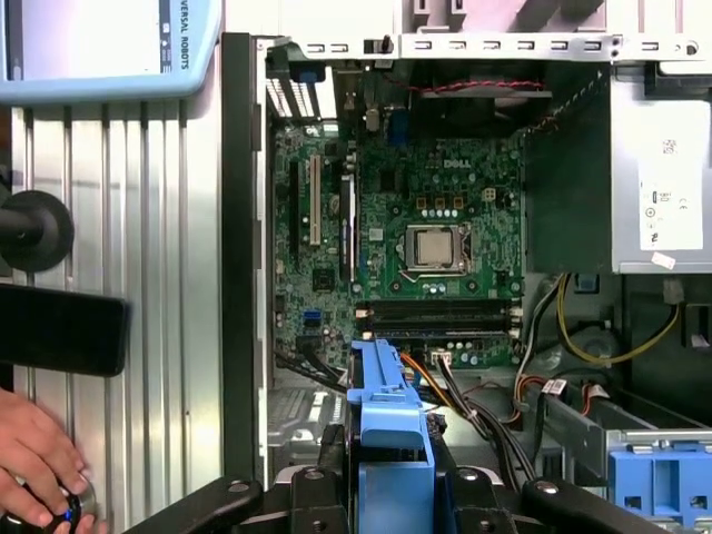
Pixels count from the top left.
depth from camera for the slatted table seen at x=146, y=279
Report lengths in centimetres. A rough figure will do.
Around 45 centimetres.
How far away does the surface at x=350, y=203 sit from the point where this was shot? Report lengths in centimetres. A rough figure will do.
Somewhere near 36 centimetres.
Along the viewing direction, how far away is the surface at x=107, y=294? Report lengths in centimetres. A rough figure will do.
Around 45 centimetres.
What is the direct line distance between the surface at x=107, y=294 and the slatted table seen at x=146, y=279? Report lengths in centimetres. A rough figure will do.
They're about 4 centimetres apart.
